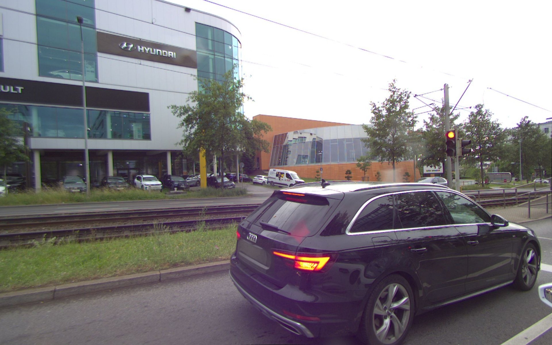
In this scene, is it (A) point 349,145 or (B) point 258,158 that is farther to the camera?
(A) point 349,145

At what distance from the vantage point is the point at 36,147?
2696cm

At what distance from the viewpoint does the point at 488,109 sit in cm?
4895

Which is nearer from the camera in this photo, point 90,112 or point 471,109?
point 90,112

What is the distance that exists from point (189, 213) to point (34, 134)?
25.5 metres

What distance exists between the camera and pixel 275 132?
66658 mm

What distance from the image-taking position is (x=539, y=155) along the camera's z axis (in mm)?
63873

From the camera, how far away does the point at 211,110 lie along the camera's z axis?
24341 mm

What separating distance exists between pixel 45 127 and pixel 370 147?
1541 inches

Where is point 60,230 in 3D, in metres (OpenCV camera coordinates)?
(-5.70, 1.40, 7.42)

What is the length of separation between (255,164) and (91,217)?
186ft

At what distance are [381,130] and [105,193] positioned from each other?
3320 centimetres

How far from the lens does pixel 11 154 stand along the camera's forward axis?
18.5m

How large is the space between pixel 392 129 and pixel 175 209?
110ft

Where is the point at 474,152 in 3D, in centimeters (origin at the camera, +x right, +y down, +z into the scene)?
(3392, -373, 4883)

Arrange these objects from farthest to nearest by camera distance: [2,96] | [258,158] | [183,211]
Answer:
[258,158], [2,96], [183,211]

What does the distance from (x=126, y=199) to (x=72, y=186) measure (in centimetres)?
767

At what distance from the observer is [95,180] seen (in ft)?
121

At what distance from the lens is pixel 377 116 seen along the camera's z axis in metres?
38.9

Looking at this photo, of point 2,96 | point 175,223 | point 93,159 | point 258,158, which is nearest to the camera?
point 175,223

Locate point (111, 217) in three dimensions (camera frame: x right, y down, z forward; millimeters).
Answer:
(-5756, 1423, 9749)

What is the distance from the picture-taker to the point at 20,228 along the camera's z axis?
7942 mm
